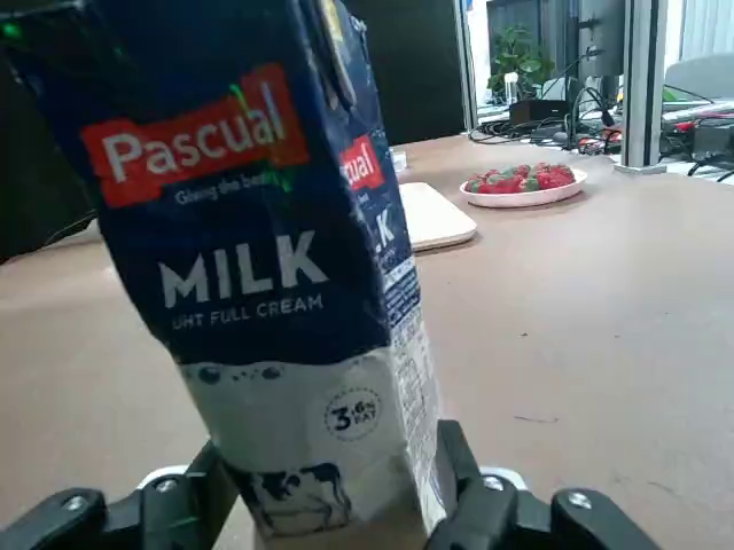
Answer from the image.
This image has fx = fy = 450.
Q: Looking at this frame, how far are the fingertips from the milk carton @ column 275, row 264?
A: 9.4 centimetres
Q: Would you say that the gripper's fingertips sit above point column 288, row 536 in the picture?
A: yes
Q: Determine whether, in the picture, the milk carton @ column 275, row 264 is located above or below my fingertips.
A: above
